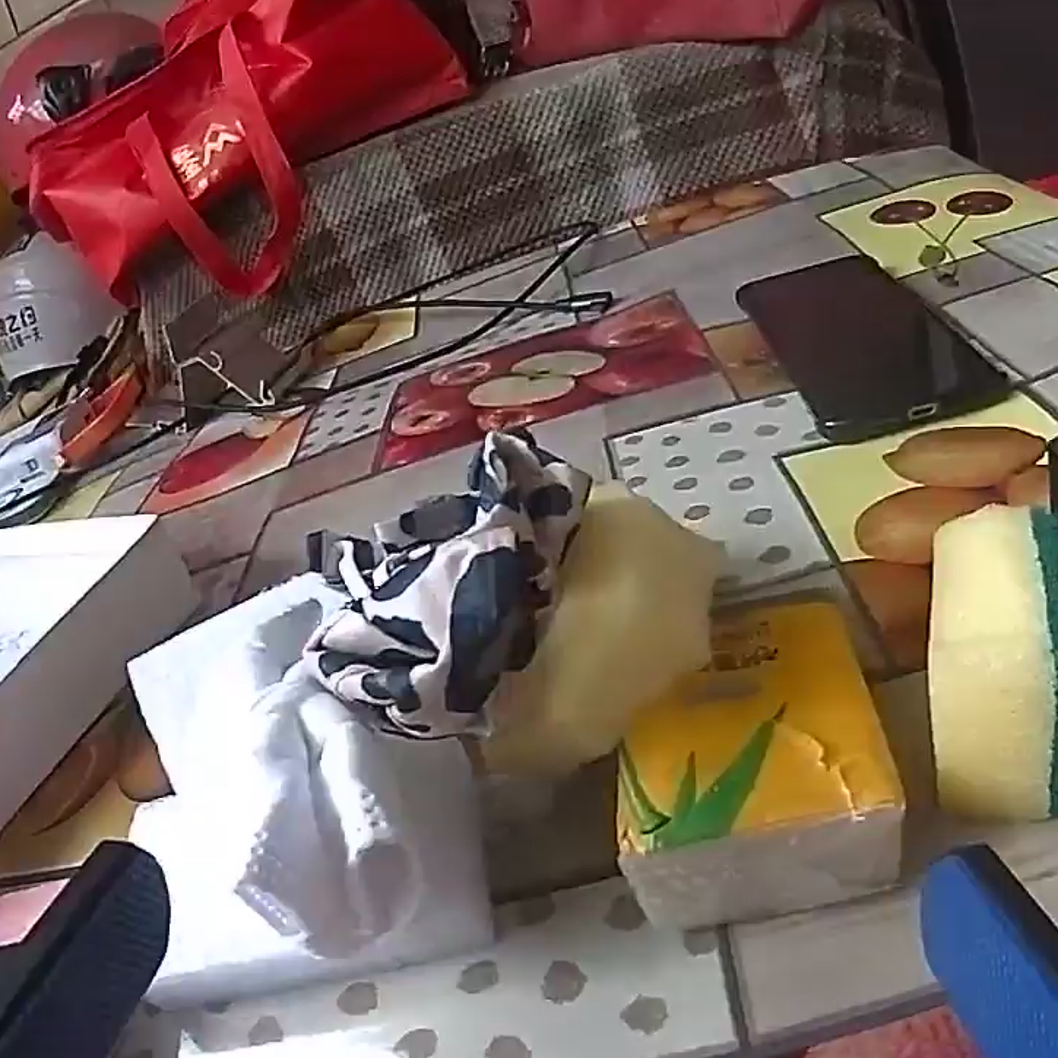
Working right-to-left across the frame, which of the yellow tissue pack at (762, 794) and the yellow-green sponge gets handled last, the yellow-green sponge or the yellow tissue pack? The yellow tissue pack
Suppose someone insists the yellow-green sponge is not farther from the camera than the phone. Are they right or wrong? Right
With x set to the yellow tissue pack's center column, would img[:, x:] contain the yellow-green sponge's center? Yes
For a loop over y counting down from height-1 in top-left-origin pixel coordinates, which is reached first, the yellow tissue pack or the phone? The yellow tissue pack
